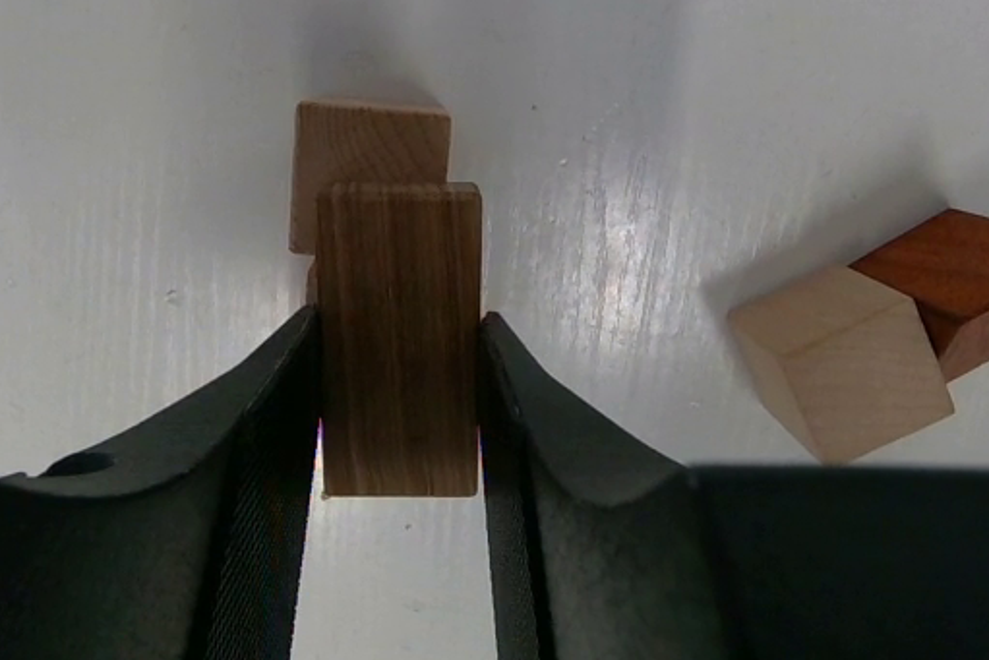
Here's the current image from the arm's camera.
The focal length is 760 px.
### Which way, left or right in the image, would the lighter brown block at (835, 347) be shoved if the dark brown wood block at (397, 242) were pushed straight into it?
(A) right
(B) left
A

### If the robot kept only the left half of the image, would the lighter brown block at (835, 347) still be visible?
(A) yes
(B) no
B

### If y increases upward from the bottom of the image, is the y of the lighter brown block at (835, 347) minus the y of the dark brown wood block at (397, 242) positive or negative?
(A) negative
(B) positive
A

